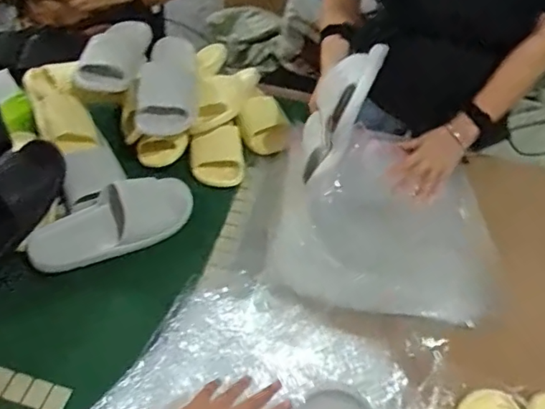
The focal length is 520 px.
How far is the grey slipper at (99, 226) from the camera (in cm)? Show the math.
Edges: (25, 250), (192, 194)
Real span across the line of sight ≈ 30.1 cm
Span in pixels = √((192 - 25)² + (250 - 194)²) = 176 px
Depth = focal length × real span / span in pixels = 520 × 30.1 / 176 = 88.9 cm
